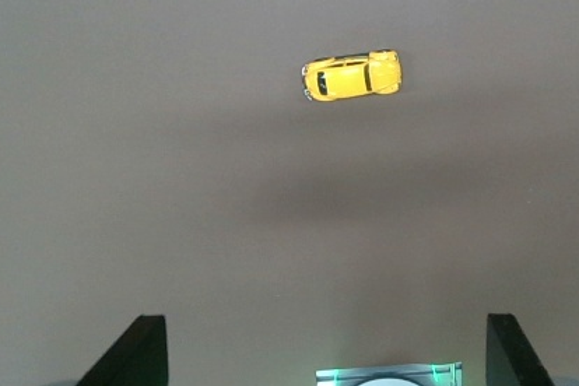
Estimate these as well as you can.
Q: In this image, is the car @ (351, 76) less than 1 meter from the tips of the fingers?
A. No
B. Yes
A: B
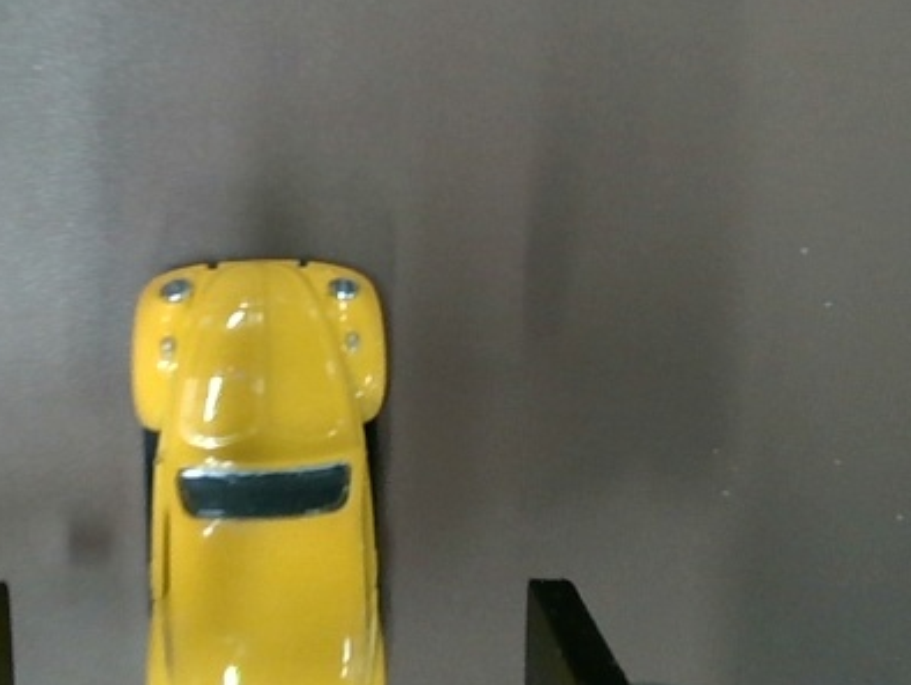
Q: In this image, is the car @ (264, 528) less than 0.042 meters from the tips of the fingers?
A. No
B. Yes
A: B
